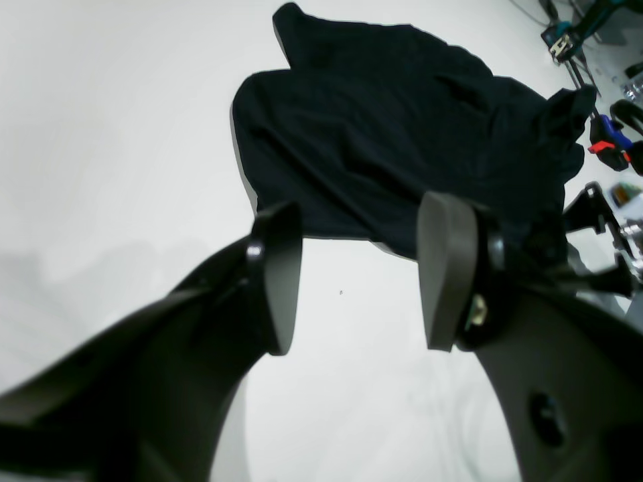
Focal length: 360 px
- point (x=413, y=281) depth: 380 millimeters
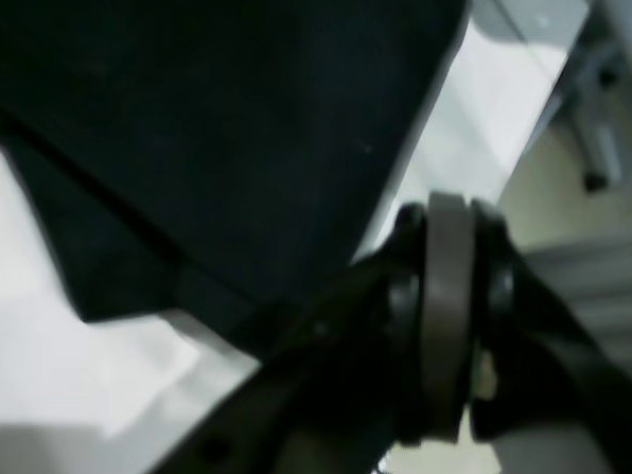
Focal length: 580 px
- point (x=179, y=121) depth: 239 millimeters
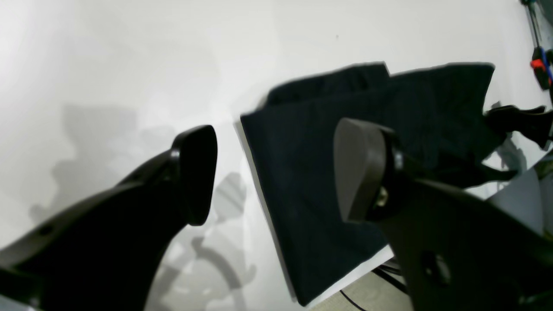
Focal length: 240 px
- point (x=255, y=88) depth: 247 millimeters
